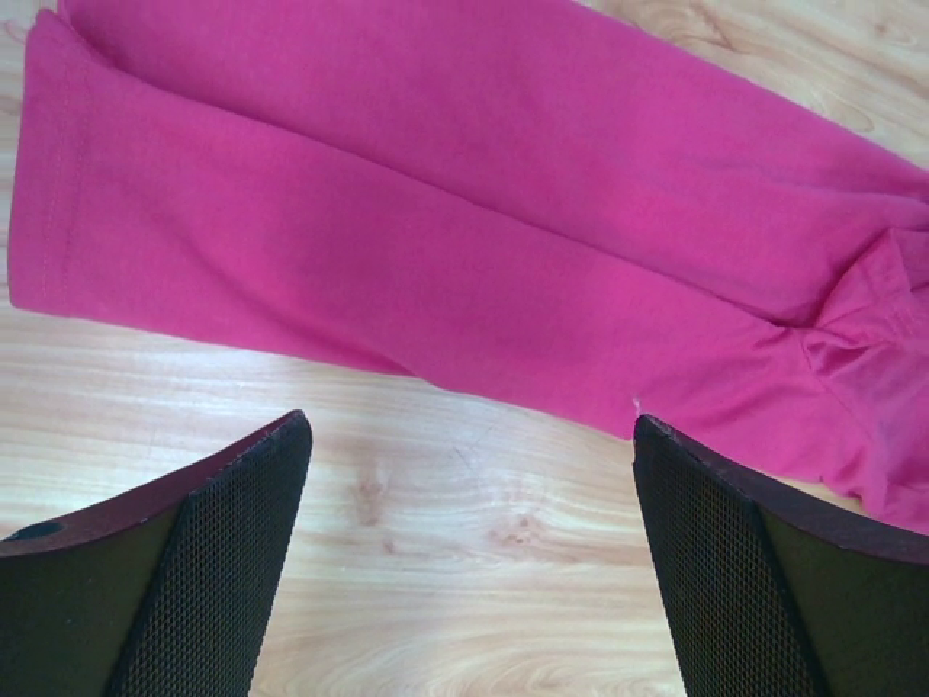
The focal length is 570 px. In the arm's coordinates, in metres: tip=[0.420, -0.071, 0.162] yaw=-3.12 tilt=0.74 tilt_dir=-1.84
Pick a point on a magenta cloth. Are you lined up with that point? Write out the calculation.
Magenta cloth: at (514, 202)
Going straight down, the gripper lands at: (400, 350)
Error right in the image ≈ 0.059 m
Error up in the image ≈ 0.074 m
Image right, in the arm's axes = (cos(yaw), sin(yaw)) = (cos(-3.12), sin(-3.12)) = (-1.000, -0.022)
Image up, in the arm's axes = (-sin(yaw), cos(yaw)) = (0.022, -1.000)
Move = error right * image right + error up * image up = 0.059 * (-1.000, -0.022) + 0.074 * (0.022, -1.000) = (-0.057, -0.075) m
Target = tip + move = (0.420, -0.071) + (-0.057, -0.075) = (0.363, -0.146) m
Length of the move = sqrt((-0.057)^2 + (-0.075)^2) = 0.094 m
Lined up (within 0.02 m)? 0.094 >= 0.02, so no
